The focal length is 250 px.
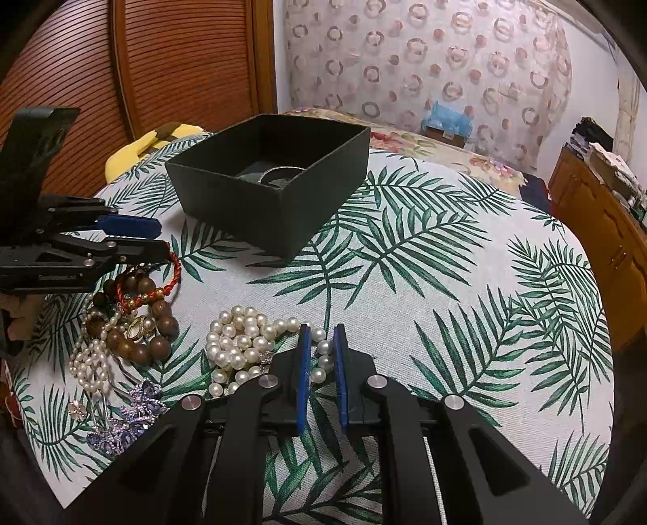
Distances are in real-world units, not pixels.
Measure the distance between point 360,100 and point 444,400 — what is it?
2175 mm

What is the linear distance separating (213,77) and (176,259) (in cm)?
112.0

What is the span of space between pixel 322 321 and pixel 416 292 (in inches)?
2.43

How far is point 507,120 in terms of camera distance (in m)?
1.188

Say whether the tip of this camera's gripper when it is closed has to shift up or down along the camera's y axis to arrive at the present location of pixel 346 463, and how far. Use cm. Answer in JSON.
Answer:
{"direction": "down", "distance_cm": 5.0}

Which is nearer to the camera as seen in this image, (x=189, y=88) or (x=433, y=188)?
(x=433, y=188)

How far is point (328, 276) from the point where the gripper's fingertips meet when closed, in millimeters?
44

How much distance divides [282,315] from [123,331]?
11.0 cm

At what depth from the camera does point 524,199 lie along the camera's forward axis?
0.773 metres

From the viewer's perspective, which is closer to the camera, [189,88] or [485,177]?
[189,88]

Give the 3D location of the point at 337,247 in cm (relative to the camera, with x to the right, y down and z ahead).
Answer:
(1.0, -1.8, 17.3)

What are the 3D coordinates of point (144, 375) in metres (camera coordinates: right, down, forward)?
(-0.105, 0.061, 0.110)

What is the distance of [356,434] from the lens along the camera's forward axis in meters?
0.067

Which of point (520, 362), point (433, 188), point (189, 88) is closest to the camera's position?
point (520, 362)

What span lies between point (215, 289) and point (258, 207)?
60 millimetres

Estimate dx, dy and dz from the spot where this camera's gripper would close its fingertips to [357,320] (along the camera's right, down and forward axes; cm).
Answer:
(1.9, -1.0, 0.8)

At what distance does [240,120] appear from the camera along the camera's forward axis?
107.0 cm

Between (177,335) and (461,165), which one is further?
(461,165)

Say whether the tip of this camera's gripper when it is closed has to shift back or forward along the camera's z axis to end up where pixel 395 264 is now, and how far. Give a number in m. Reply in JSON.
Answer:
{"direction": "forward", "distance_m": 0.033}

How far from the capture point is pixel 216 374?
109 millimetres

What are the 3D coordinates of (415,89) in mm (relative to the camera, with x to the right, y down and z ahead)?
(709, -1388, 1410)

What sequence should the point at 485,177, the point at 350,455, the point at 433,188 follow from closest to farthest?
the point at 350,455 → the point at 433,188 → the point at 485,177

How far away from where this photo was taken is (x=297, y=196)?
13.5 centimetres

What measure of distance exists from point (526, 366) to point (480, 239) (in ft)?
0.368

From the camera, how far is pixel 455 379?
11.1cm

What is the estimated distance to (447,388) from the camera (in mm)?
109

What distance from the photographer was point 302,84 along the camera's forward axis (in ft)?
5.678
